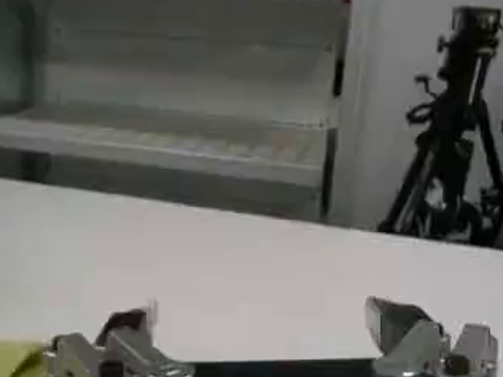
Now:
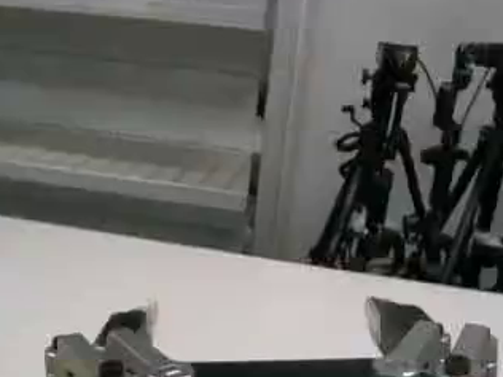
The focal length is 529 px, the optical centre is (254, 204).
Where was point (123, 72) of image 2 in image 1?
[187, 50]
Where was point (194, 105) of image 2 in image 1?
[260, 81]
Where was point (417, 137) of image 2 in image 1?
[497, 105]
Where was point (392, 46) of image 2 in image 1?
[473, 10]
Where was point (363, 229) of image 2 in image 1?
[440, 203]
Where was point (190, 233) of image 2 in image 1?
[256, 209]
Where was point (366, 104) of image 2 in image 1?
[442, 73]
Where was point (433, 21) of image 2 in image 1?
out of view
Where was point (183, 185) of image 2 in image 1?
[254, 161]
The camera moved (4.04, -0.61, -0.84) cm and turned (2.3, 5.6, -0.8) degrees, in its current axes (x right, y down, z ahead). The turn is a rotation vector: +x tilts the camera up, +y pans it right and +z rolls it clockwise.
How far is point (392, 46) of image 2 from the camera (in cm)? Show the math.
In image 1: (473, 10)
Lens distortion: small
With the camera's turn undone = (473, 10) rotated by (-2.3, -5.6, 0.8) degrees = (415, 43)
Parallax in x = 415 - 392 = 23 px
Pixels from centre = 415 - 254 = 161 px
Depth = (focal length × move right - pixels from centre × move ahead) / parallax = (529 × 4.04 - 161 × (-0.84)) / 23 = (2137.16 - (-135.24)) / 23 = 2272.4 / 23 = 98.8 cm
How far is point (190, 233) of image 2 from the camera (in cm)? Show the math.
In image 1: (256, 209)
Lens distortion: small
With the camera's turn undone = (256, 209) rotated by (-2.3, -5.6, 0.8) degrees = (204, 230)
Parallax in x = 204 - 190 = 14 px
Pixels from centre = 204 - 254 = -50 px
Depth = (focal length × move right - pixels from centre × move ahead) / parallax = (529 × 4.04 - (-50) × (-0.84)) / 14 = (2137.16 - 42) / 14 = 2095.16 / 14 = 149.7 cm
